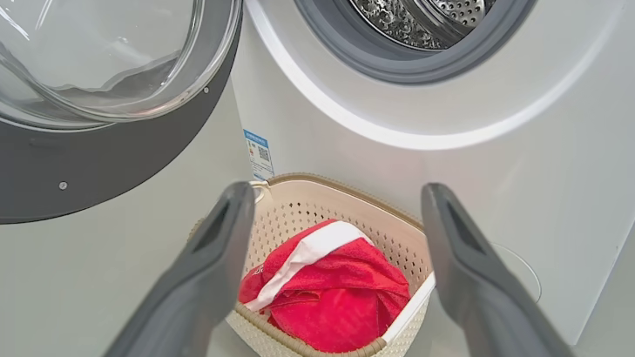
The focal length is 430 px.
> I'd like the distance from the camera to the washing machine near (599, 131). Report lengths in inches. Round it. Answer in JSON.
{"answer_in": 14}
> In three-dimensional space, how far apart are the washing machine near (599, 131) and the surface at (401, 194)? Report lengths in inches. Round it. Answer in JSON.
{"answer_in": 9}
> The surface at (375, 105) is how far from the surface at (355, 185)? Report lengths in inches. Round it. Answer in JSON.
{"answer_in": 5}
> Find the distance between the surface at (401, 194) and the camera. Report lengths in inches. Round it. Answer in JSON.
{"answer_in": 22}
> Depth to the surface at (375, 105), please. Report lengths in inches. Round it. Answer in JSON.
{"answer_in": 21}
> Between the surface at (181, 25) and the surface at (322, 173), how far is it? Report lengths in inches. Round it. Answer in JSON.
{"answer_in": 11}
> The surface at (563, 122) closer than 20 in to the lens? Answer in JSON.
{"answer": true}
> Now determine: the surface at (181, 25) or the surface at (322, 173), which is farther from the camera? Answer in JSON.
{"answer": "surface at (322, 173)"}
